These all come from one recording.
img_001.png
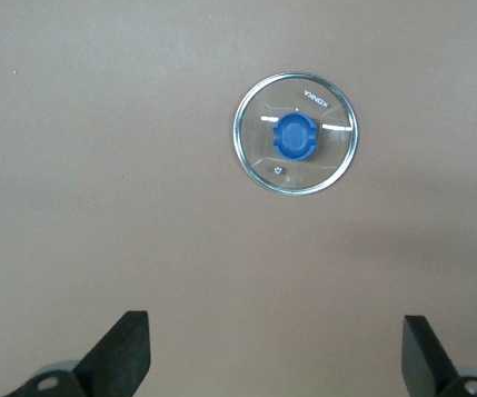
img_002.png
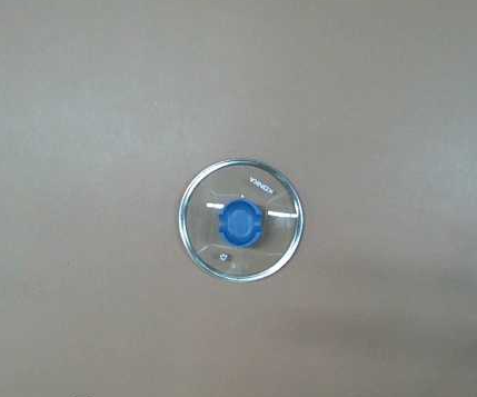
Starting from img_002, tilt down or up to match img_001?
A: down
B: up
A
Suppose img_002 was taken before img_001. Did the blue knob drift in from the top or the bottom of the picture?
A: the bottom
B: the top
A
